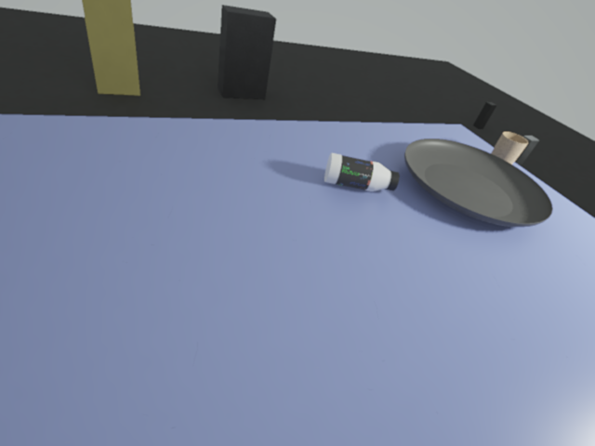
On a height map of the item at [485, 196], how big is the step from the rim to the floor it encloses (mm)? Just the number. 28
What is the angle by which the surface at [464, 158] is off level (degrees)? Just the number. 22
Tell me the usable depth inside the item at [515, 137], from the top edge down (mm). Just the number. 52
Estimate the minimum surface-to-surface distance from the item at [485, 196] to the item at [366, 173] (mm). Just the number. 36
